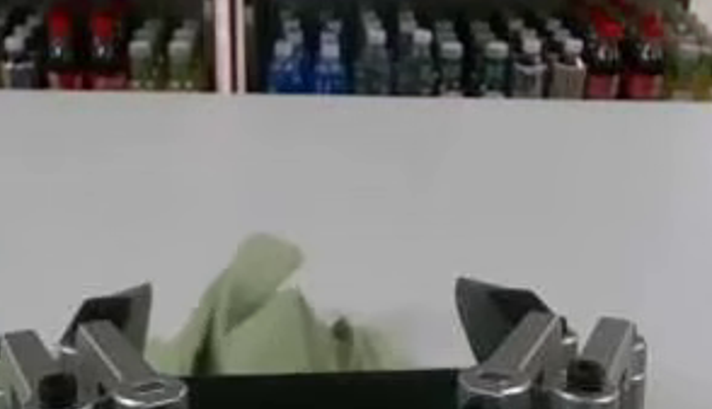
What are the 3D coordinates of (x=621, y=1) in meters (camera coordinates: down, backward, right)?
(-0.397, -1.549, 0.515)

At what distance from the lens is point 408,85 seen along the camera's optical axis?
1.432m

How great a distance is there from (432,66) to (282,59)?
0.880 ft

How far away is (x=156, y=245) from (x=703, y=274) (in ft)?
0.903

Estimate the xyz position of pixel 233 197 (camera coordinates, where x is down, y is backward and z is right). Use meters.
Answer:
(-0.004, -0.449, -0.070)

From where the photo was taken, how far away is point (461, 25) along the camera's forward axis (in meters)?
1.586

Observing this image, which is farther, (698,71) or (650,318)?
(698,71)

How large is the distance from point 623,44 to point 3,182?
1.228 meters

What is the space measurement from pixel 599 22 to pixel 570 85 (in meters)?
0.139

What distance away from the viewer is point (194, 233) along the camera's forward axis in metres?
0.415

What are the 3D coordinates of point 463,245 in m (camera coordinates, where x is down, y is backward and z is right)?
(0.021, -0.417, 0.056)

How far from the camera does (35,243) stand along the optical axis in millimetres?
399

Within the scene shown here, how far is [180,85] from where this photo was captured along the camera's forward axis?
4.607 feet

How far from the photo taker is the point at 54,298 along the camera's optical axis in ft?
1.175

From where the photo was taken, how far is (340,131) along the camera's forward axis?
530 mm

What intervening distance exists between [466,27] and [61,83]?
0.774 meters

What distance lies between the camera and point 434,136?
0.528 m

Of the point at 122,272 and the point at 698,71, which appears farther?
the point at 698,71

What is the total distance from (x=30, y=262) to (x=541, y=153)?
313 millimetres

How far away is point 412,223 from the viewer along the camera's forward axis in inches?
17.03

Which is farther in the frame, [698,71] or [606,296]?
[698,71]
